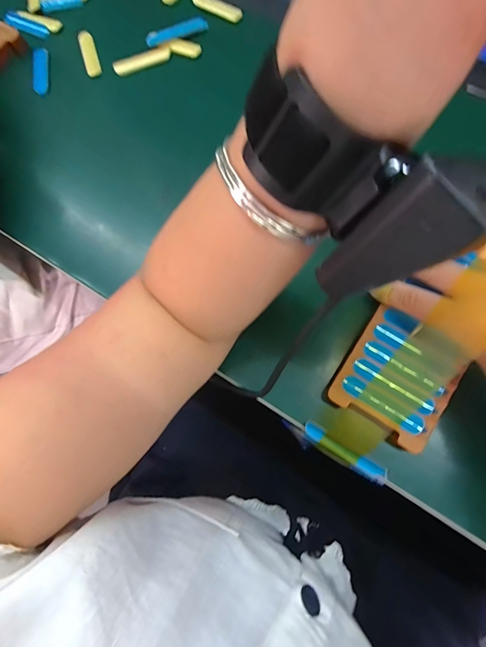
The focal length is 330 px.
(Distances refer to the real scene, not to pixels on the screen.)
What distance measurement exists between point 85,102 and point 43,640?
0.45 meters

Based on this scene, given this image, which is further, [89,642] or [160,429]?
[160,429]

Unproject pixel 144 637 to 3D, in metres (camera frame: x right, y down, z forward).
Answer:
(-0.042, 0.135, 0.143)

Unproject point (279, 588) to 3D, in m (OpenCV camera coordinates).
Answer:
(0.022, 0.157, 0.197)

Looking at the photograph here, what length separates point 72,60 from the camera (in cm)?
36.3

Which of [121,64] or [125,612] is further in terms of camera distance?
[121,64]

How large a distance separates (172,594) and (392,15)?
0.24 metres

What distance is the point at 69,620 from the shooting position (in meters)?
0.13

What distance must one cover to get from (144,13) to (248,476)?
54.0 centimetres

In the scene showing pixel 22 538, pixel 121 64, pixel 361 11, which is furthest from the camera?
pixel 121 64

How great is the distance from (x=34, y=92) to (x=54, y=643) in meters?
0.46

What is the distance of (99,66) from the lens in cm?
36.0

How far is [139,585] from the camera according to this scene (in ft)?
0.52

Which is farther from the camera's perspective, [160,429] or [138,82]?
[138,82]

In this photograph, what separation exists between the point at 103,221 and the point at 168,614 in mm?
454

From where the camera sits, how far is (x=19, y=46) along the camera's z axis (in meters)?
0.36

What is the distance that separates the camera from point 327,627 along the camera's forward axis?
189 mm

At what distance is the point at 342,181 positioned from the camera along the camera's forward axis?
4.97 inches

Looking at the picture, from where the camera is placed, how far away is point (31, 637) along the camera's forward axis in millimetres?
122

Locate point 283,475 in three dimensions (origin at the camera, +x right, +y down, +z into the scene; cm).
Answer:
(4.8, 18.1, 39.6)

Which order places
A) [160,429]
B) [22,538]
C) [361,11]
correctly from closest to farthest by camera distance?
[361,11] → [22,538] → [160,429]

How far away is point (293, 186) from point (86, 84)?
368 millimetres

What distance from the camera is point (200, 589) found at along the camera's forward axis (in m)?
0.17
